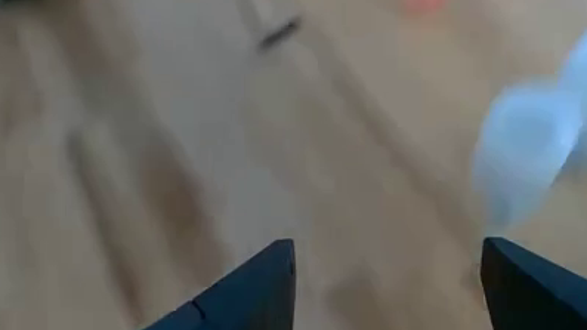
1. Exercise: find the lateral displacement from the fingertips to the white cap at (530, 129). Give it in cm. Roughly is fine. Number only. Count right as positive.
+5
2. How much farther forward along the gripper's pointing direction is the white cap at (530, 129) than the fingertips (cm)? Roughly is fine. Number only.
7
